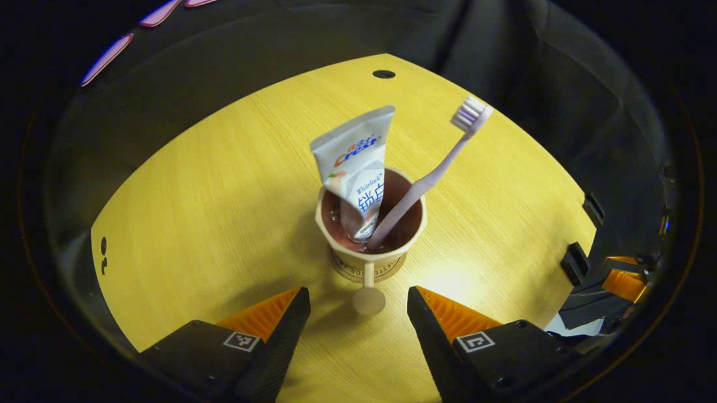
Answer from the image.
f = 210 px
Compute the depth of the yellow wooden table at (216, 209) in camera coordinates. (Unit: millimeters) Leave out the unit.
256
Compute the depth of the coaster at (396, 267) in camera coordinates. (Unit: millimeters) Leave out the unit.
226
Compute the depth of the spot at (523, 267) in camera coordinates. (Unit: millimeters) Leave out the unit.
221
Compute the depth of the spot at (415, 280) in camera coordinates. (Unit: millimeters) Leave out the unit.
219
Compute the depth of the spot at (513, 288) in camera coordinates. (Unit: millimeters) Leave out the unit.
208
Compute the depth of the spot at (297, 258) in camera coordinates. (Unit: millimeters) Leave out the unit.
231
